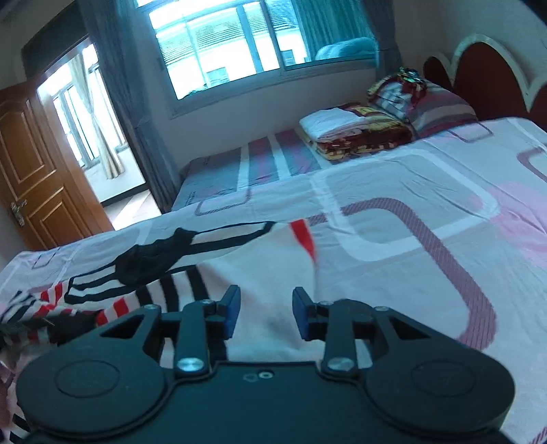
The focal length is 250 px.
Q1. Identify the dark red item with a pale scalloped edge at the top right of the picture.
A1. It is the headboard of the bed.

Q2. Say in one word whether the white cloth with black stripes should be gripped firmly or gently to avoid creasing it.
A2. Gently

Q3. So which is further, the point @ (438, 109) or the point at (269, 438)?
A3. the point @ (438, 109)

Q4. Looking at this photo, what's the depth of the point at (56, 235)?
A4. approximately 4.9ft

Q5. distance between the point at (182, 76) and the point @ (438, 109)?
A5. approximately 5.7ft

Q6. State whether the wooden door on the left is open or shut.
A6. The wooden door is open.

